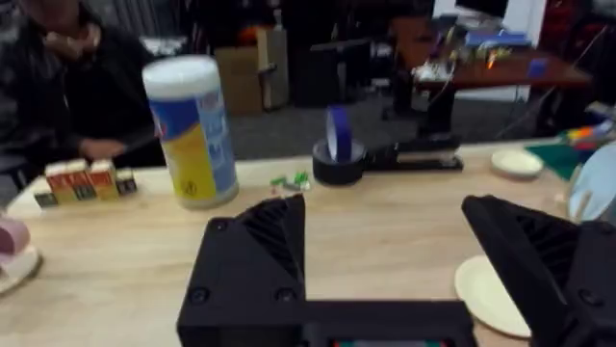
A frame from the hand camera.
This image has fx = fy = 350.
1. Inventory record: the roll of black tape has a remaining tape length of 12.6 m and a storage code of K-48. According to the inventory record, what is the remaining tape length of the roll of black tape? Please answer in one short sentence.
The remaining tape length of the roll of black tape is 12.6 m.
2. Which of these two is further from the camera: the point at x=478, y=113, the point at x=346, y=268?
the point at x=478, y=113
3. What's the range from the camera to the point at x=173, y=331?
0.400 m
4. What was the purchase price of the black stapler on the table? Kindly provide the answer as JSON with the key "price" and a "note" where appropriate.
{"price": null, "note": "The price cannot be determined from the photo."}
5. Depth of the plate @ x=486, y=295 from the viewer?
0.418 m
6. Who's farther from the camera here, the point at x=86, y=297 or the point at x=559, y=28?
the point at x=559, y=28
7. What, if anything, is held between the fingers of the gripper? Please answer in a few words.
Nothing is being held.
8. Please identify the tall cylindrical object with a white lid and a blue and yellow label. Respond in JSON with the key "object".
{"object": "canister of wipes"}
